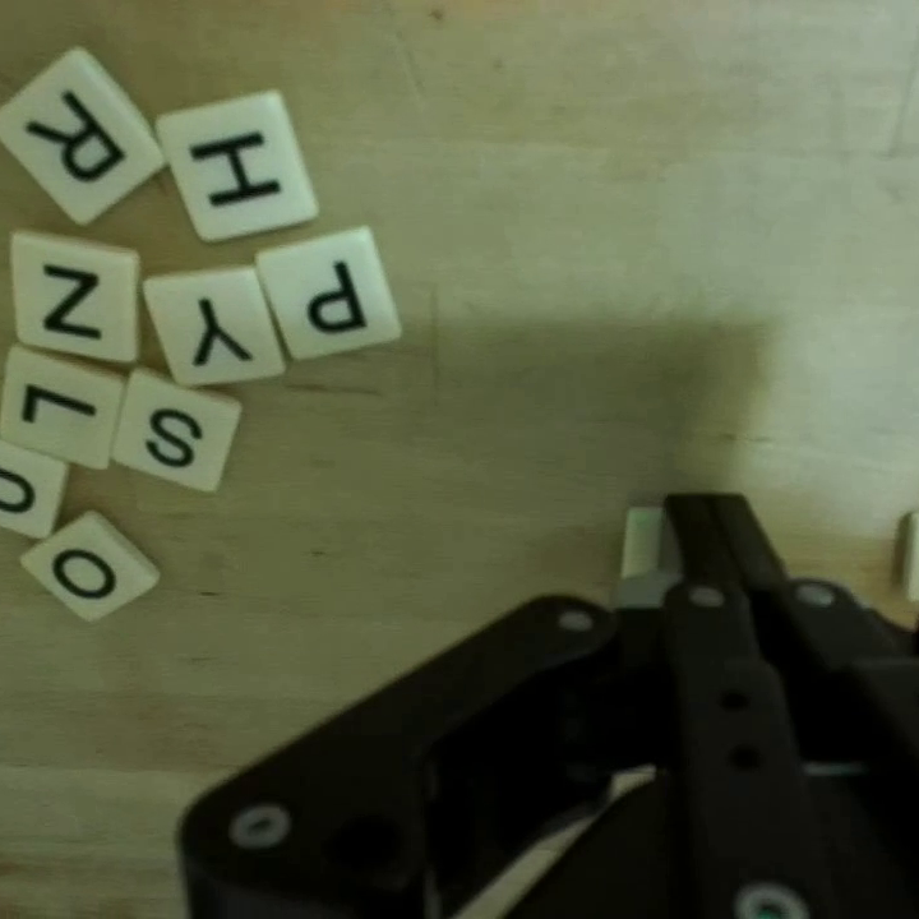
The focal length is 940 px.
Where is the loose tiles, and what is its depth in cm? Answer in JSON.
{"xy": [61, 405], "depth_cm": 15.8}
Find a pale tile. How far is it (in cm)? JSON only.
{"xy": [642, 541], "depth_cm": 17.7}
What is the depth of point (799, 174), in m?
0.14
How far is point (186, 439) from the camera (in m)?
0.16
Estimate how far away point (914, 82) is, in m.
0.14
